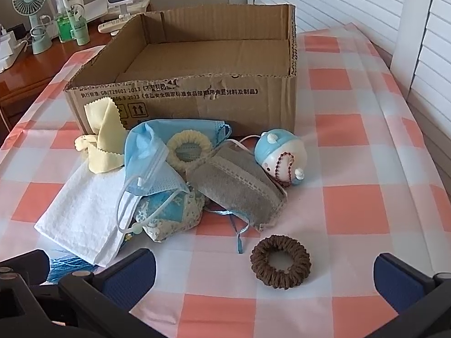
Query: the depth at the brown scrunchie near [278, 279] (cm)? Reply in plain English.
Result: Estimated at 24.2 cm.
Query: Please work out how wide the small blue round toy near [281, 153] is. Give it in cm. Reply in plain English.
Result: roughly 4.9 cm
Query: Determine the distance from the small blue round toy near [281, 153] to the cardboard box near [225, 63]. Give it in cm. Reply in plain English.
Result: 22.6 cm
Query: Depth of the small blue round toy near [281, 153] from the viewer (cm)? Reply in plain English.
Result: The small blue round toy near [281, 153] sits about 29.5 cm away.
